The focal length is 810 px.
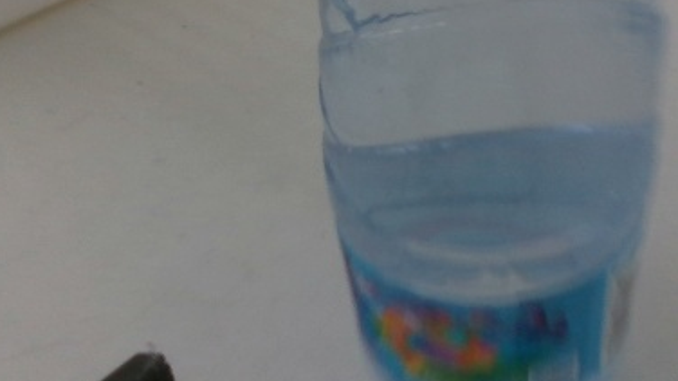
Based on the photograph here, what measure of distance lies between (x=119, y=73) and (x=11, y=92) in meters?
0.044

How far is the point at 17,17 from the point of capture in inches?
15.09

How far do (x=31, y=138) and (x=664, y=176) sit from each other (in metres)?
0.232

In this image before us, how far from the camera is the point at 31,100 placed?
0.337 meters

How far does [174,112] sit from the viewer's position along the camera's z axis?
31.9 cm

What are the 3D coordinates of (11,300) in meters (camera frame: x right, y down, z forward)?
(-0.100, 0.034, 0.257)

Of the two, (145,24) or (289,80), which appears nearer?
(289,80)

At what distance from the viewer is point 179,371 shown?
23.1cm

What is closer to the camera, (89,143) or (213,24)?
(89,143)

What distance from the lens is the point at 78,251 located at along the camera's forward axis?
0.884 ft

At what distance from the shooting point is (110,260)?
10.41 inches

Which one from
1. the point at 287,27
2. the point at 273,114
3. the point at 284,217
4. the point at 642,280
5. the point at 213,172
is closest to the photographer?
the point at 642,280

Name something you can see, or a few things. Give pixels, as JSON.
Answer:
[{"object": "bottle", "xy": [491, 145]}]

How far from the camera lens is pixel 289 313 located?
0.793 ft

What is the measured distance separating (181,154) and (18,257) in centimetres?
6.5

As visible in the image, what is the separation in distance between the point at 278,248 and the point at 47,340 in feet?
0.238

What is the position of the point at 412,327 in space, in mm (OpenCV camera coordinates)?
(18, 33, 198)

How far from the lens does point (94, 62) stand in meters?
0.352
